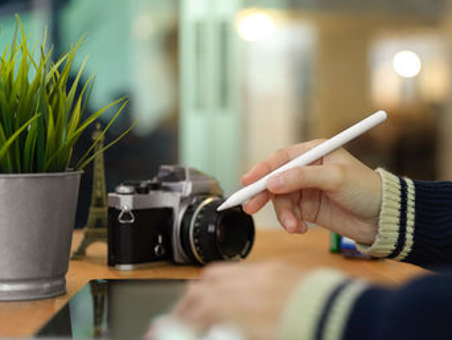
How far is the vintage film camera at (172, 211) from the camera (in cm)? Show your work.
Endpoints: (107, 217), (253, 218)
Actual size: about 18.0 cm
Apparent size = sqrt((253 - 107)^2 + (218 - 217)^2) = 146 px
Focal length: about 800 px
Depth = focal length * actual size / apparent size = 800 * 18.0 / 146 = 98.6 cm
